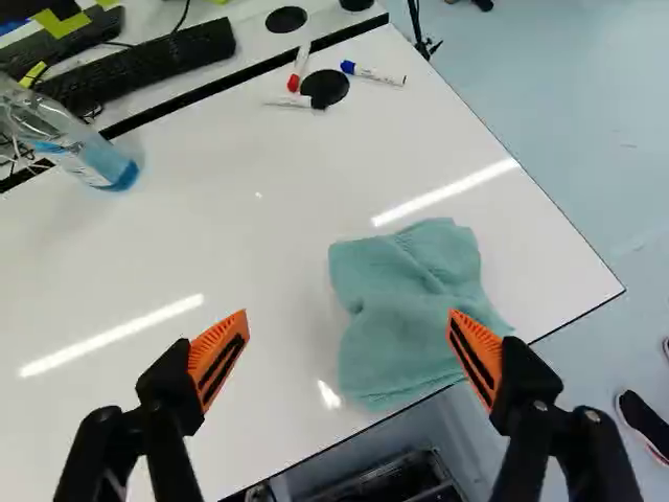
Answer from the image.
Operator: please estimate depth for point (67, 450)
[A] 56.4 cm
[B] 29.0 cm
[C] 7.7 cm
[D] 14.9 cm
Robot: B
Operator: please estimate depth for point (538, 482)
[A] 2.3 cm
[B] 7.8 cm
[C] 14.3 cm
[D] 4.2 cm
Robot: B
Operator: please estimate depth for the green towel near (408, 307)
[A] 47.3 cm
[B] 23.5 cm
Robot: B
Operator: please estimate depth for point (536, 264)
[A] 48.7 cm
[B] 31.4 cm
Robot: B
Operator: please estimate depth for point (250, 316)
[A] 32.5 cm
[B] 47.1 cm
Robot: A
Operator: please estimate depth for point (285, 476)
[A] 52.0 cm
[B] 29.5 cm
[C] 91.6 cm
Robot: C
